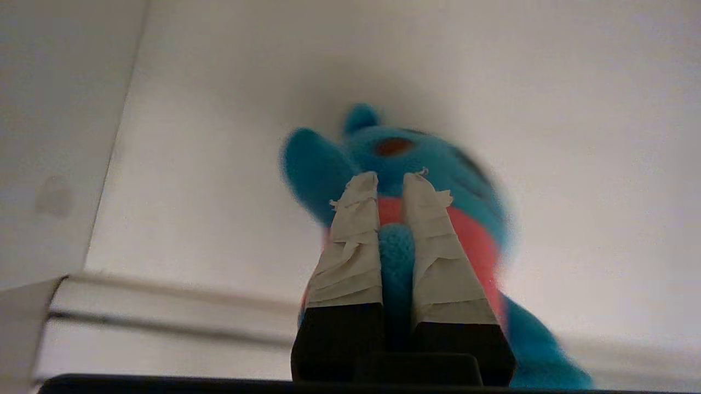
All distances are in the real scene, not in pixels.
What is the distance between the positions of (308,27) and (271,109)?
7.0cm

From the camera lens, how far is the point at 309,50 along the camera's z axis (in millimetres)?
266

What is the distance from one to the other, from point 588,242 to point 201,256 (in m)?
0.31

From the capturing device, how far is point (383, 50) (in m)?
0.28

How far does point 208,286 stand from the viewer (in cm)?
24.5

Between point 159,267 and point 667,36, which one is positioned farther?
point 667,36

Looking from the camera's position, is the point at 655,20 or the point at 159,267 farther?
the point at 655,20

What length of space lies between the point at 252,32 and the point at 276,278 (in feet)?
0.59

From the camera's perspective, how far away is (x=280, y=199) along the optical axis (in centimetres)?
25.4

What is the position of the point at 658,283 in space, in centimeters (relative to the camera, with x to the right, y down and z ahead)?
(26.7, 7.2, 30.6)

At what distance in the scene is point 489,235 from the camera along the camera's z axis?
0.575ft

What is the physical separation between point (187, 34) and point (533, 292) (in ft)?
1.07

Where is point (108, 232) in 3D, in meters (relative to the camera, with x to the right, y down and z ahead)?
(-0.162, 0.021, 0.234)

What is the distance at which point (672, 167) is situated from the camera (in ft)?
1.04

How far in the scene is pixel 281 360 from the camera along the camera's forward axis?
0.829 feet

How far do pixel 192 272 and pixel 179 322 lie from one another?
0.117 ft

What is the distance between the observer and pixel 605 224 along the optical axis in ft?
0.99

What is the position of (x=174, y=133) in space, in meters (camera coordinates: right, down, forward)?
(-0.122, -0.047, 0.243)

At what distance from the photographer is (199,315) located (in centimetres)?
24.4

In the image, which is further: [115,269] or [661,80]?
[661,80]

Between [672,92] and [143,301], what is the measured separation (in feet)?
1.56
